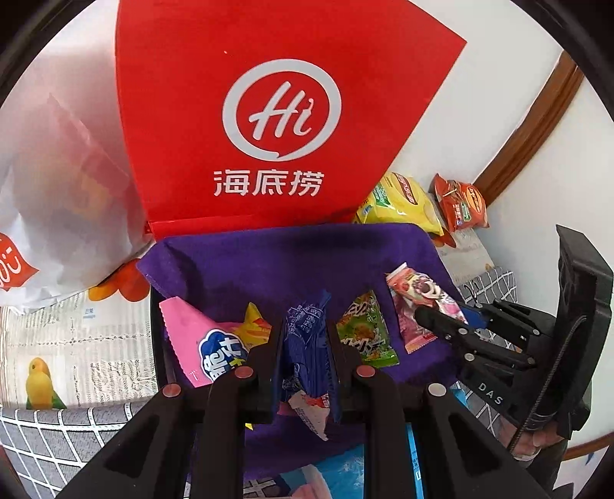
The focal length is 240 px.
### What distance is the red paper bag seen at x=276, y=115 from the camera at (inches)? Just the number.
5.4

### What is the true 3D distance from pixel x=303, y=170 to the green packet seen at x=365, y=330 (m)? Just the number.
0.143

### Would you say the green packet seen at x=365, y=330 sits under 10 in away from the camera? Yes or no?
yes

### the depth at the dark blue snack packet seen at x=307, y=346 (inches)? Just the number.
4.4

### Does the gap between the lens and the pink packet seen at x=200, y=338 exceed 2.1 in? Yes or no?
yes

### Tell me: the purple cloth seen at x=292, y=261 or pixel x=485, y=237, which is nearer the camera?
purple cloth seen at x=292, y=261

